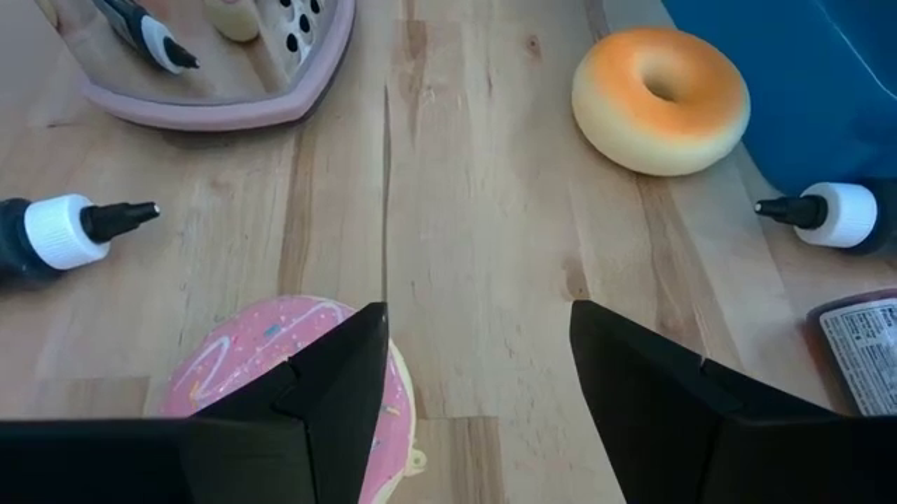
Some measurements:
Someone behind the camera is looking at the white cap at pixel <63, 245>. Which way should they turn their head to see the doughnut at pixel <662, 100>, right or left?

Right.

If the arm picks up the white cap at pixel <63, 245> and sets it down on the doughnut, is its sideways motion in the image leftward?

No.

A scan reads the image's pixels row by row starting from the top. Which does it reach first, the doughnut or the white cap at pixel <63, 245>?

The doughnut.

